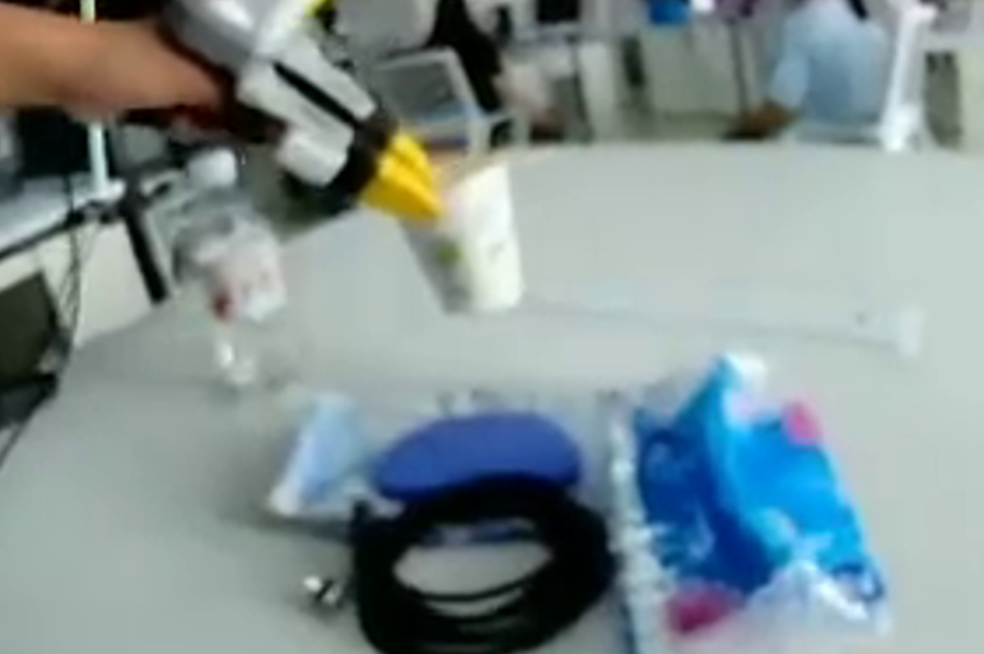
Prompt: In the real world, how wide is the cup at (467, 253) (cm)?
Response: 6.2 centimetres

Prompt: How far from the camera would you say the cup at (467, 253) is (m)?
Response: 0.415 metres

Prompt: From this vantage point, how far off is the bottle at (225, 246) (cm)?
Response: 49.2 centimetres

